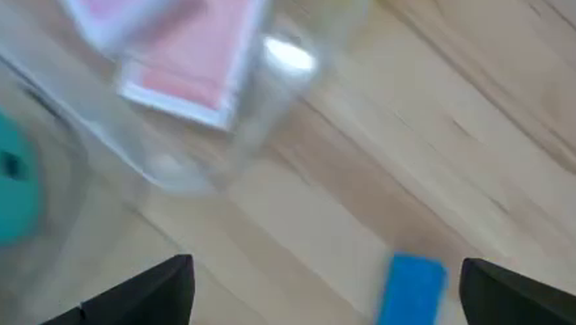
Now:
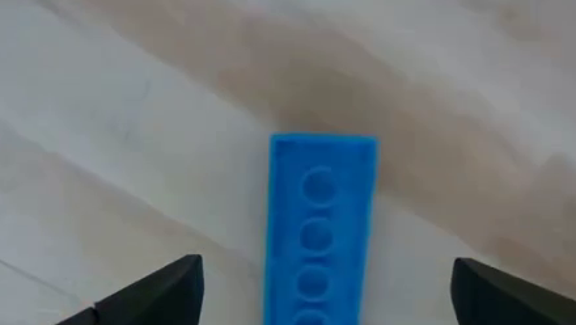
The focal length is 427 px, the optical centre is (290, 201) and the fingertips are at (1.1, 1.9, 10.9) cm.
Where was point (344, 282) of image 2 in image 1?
out of view
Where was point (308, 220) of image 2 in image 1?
[403, 301]
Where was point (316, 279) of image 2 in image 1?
out of view
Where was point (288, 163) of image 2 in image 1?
[398, 269]
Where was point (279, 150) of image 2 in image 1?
[395, 260]
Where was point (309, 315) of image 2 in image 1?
out of view
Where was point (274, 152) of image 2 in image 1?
[391, 262]
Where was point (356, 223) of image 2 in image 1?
[429, 308]
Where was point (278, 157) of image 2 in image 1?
[393, 264]
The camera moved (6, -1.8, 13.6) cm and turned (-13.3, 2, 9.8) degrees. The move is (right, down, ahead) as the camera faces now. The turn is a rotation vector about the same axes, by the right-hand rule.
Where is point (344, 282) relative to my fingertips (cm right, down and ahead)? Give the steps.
Same point in image 1: out of view, so can't triangulate
Estimated depth ≈ 14.1 cm
Right of the camera = (x - centre x) * depth / focal length = (344 - 290) * 14.1 / 427 = 1.8 cm
Down from the camera = (y - centre y) * depth / focal length = (282 - 201) * 14.1 / 427 = 2.7 cm
From the fingertips = (right, down, depth) - fingertips = (1.8, 2.7, 14.1) - (1.1, 1.9, 10.9) = (0.7, 0.8, 3.2) cm
Between the fingers? no
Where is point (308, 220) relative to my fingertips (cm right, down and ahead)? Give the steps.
Same point in image 1: (403, 301)
Lens distortion: small
Corrected for the turn = (403, 301) rotated by (13.3, -2, -9.8) degrees = (392, 181)
Disparity in x = 392 - 308 = 84 px
Pixels from centre = 392 - 290 = 102 px
Depth = (focal length * move right - pixels from centre * move ahead) / disparity = (427 * 6 - 102 * 13.6) / 84 = (2562 - 1387.2) / 84 = 1174.8 / 84 = 14.0 cm
Right of the camera = (x - centre x) * depth / focal length = (308 - 290) * 14.0 / 427 = 0.6 cm
Down from the camera = (y - centre y) * depth / focal length = (220 - 201) * 14.0 / 427 = 0.6 cm
From the fingertips = (right, down, depth) - fingertips = (0.6, 0.6, 14.0) - (1.1, 1.9, 10.9) = (-0.5, -1.3, 3.1) cm
Between the fingers? no
